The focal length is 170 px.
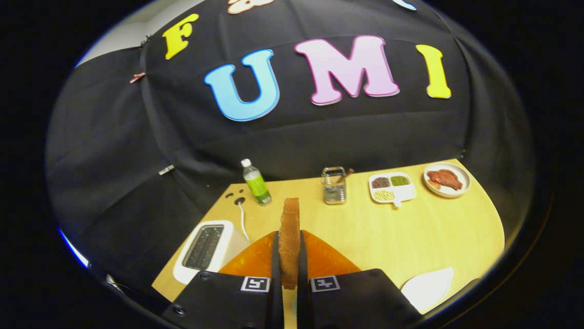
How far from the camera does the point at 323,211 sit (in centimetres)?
49.8

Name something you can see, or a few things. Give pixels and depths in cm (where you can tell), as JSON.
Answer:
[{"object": "bench", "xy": [420, 231], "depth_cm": 30.8}, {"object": "white plate", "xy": [428, 288]}]

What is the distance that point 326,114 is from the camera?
58.8cm

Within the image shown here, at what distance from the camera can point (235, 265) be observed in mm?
87

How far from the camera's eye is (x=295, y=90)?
0.561 metres

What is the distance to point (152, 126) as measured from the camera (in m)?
0.704

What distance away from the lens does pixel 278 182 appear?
73.8cm

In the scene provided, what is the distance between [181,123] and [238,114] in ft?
1.202

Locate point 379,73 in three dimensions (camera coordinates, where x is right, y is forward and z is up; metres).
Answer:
(0.312, 0.458, 0.377)

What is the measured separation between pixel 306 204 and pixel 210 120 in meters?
0.589

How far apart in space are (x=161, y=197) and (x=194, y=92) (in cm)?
67.4

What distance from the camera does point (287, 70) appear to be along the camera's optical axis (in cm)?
52.4

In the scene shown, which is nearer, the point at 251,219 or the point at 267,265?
the point at 267,265

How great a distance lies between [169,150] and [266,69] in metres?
0.752

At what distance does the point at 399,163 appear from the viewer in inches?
24.49

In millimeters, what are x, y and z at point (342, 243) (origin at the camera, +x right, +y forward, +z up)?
(129, 369, -227)

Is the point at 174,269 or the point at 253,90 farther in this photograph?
the point at 253,90
